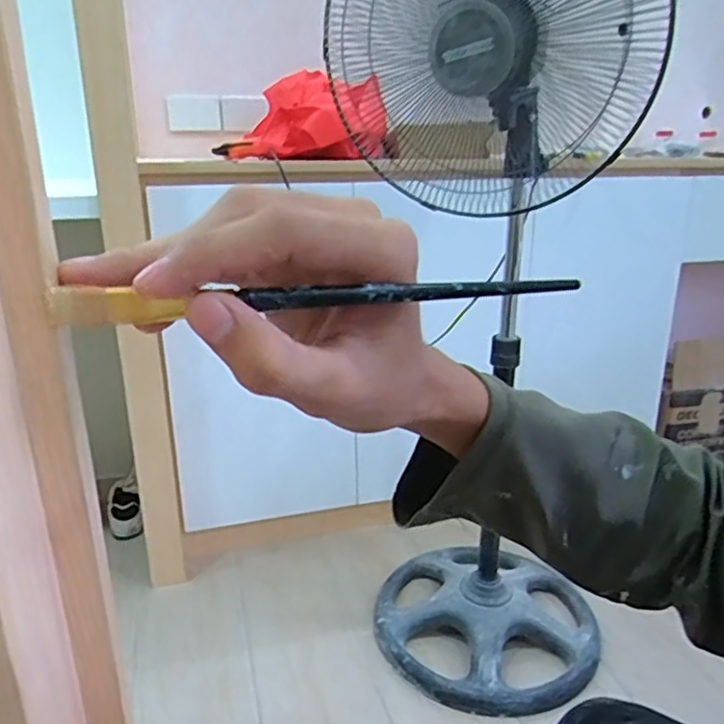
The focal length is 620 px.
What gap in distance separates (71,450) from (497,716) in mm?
990

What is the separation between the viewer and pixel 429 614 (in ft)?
3.646

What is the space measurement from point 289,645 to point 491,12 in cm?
103.6

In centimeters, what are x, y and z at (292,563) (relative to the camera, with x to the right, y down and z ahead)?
(-14.5, 41.9, 129.6)

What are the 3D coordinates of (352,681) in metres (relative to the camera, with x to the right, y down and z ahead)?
(-0.015, 0.538, 1.051)

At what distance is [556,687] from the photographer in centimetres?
100.8

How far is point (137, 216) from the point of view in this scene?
1.051m

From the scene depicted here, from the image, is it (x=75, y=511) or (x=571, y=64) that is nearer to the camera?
(x=75, y=511)

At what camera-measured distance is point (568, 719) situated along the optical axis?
456mm

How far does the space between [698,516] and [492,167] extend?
1.090 m

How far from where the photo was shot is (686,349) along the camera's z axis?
60.31 inches

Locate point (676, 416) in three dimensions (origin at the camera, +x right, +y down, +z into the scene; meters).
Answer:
(0.791, 0.137, 1.569)

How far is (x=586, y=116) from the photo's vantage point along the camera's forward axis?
1.089m

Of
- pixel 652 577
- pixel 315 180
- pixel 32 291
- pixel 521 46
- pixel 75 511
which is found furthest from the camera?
pixel 315 180

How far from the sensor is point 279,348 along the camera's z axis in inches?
7.40

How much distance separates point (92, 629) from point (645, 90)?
1046mm

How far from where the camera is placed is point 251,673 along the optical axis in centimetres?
107.5

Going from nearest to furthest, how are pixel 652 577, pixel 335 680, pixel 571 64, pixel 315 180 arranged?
pixel 652 577, pixel 571 64, pixel 335 680, pixel 315 180

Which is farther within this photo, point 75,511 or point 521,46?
point 521,46

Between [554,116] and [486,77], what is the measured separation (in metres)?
0.450

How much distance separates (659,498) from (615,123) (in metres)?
0.939

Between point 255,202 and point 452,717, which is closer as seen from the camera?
point 255,202

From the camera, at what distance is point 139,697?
1.010m
